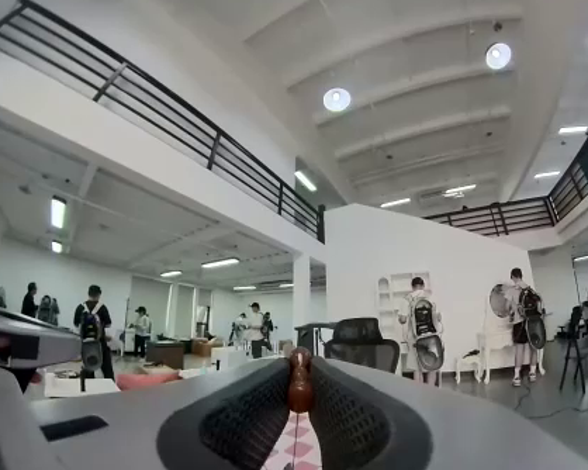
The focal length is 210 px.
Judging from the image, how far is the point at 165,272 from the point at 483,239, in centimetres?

roughly 808 centimetres

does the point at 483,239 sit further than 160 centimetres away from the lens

yes

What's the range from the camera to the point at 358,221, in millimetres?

roughly 4778 millimetres

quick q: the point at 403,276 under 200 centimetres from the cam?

no

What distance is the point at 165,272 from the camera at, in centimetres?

roughly 590 centimetres

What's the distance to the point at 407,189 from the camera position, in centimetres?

roughly 834 centimetres

